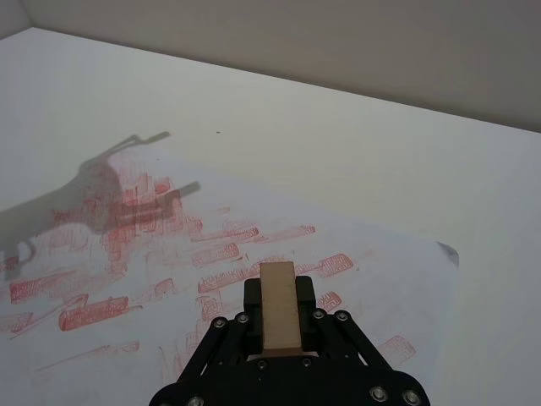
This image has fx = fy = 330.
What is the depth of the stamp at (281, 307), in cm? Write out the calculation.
Real span ≈ 1.6 cm
Edges: (262, 309), (298, 307)
Span in pixels = sqrt((298 - 262)^2 + (309 - 307)^2) = 36 px
Depth = focal length * real span / span in pixels = 330 * 1.6 / 36 = 14.7 cm
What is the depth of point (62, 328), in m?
0.194
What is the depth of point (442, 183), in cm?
25.0
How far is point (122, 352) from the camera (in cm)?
18.3
